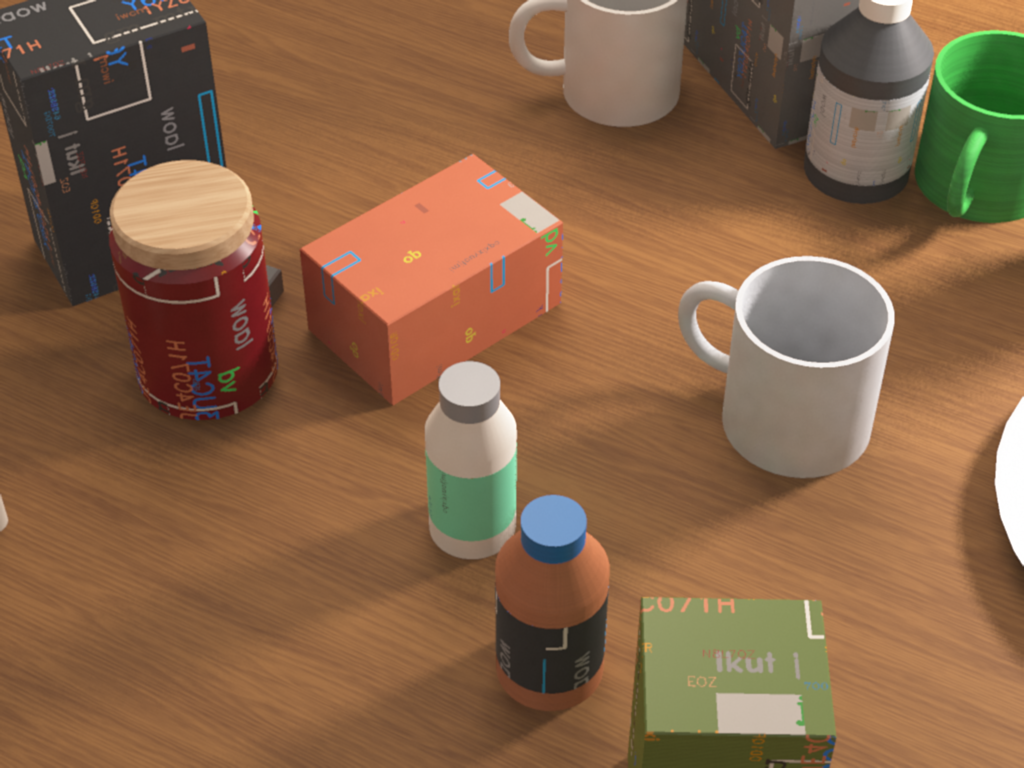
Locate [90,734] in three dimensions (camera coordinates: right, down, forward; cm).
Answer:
(-20.5, 17.0, 92.3)

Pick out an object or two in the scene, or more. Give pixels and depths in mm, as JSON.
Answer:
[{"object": "mug", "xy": [970, 138], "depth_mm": 1121}]

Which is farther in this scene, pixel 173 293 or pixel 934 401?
pixel 934 401

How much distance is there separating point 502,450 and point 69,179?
0.306 metres

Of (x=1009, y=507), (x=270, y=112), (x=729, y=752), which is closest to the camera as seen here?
(x=729, y=752)

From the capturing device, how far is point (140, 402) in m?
1.073

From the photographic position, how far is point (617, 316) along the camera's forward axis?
1.120 metres

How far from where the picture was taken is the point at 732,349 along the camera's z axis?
1.018 m

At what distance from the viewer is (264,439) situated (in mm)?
1054

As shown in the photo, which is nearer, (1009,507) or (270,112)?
(1009,507)

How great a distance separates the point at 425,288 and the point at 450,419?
0.422 ft

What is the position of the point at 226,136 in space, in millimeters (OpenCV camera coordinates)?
(-185, -160, 1233)

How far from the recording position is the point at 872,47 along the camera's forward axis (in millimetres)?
1117

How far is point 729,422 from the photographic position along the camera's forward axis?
41.18 inches

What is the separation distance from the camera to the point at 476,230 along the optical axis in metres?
1.075

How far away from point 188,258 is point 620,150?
1.166ft

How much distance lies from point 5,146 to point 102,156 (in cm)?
19.2

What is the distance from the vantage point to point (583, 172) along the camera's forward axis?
1209 mm
